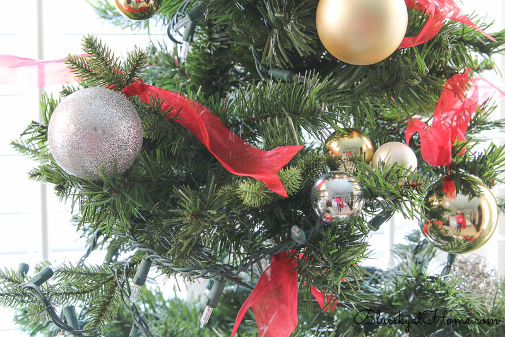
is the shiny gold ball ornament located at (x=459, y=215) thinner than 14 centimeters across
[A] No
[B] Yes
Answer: [B] Yes
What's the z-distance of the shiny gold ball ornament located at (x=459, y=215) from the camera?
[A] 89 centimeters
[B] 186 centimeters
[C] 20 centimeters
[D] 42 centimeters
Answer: [D] 42 centimeters
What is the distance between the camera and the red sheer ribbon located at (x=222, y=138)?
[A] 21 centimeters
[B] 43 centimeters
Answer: [B] 43 centimeters
